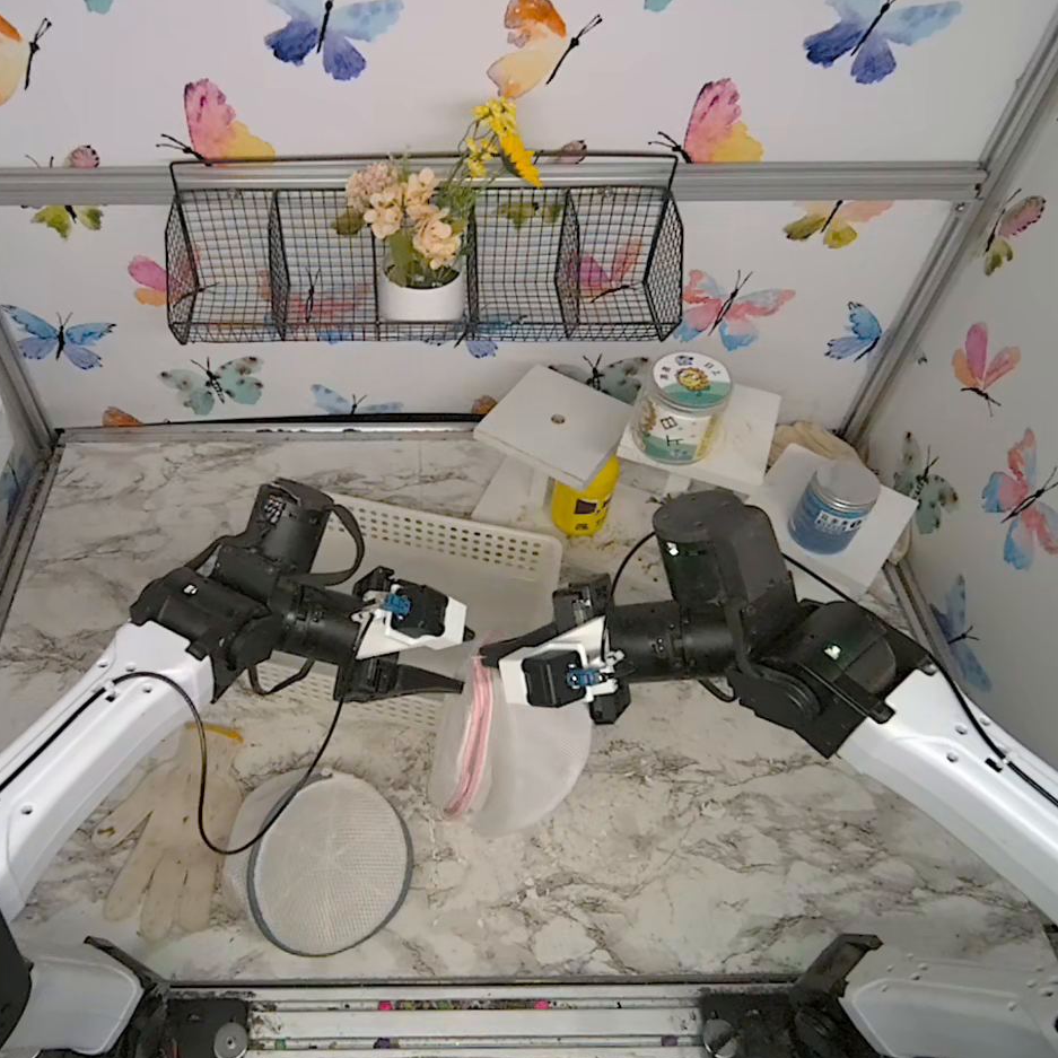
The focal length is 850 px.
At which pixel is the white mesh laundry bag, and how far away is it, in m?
(331, 863), 0.808 m
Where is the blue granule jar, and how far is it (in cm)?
(831, 507), 85.3 cm
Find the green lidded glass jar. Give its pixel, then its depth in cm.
(678, 421), 84.5 cm
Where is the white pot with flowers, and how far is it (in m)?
(412, 218), 0.825 m
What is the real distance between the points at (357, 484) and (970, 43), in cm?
83.7
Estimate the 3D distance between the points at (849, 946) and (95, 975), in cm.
58.2
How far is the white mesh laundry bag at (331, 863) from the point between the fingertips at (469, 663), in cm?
26.3
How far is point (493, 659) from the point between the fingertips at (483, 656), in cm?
1.7
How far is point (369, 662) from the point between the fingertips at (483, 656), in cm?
9.1
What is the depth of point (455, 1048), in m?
0.759
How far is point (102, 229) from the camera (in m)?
1.027
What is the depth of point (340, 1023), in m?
0.769
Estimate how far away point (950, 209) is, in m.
0.990
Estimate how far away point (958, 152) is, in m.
0.949
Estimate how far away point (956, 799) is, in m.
0.458
